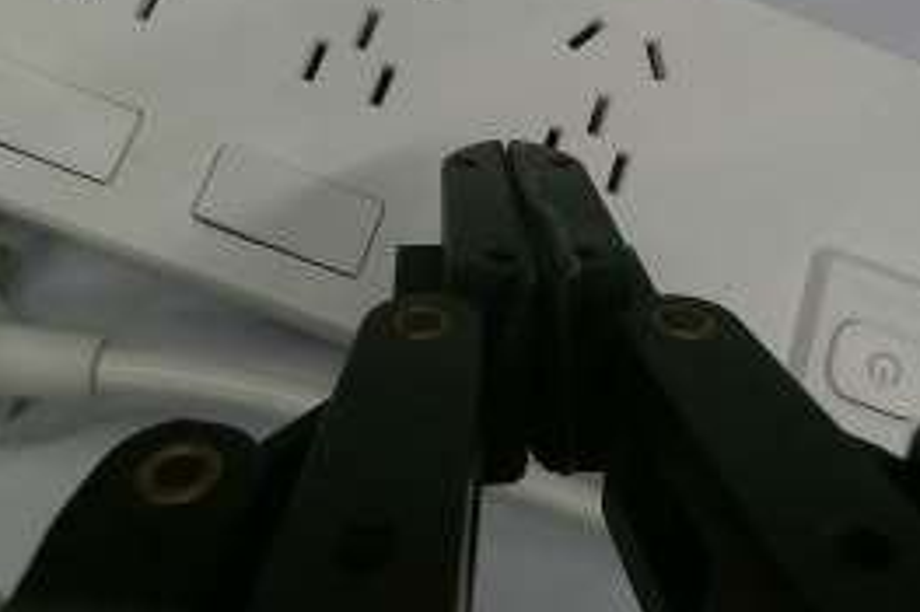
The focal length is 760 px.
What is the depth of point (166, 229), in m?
0.122
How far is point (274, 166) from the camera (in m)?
0.125
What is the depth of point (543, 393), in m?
0.082
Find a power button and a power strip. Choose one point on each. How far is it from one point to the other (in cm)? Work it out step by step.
Power button: at (883, 365), depth: about 12.5 cm
Power strip: at (162, 26), depth: about 13.0 cm
Gap across the image: about 13.4 cm
Depth gap = 13.0 - 12.5 = 0.5 cm
Distance = sqrt(gap across the image^2 + depth gap^2) = sqrt(13.4^2 + 0.5^2) = 13.4 cm
